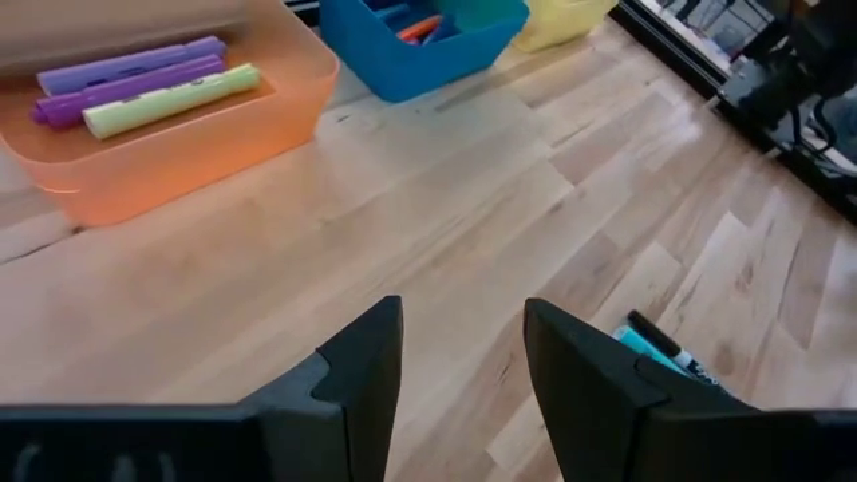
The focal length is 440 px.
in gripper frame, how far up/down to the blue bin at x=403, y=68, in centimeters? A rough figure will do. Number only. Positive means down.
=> -7
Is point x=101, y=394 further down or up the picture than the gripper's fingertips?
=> down
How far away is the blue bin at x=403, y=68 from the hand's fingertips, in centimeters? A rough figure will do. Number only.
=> 30
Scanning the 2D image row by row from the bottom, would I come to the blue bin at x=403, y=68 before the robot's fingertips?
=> no
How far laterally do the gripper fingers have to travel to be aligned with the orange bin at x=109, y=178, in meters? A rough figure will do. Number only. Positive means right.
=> -0.18
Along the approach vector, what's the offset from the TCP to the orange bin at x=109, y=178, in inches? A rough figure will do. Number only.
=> 5
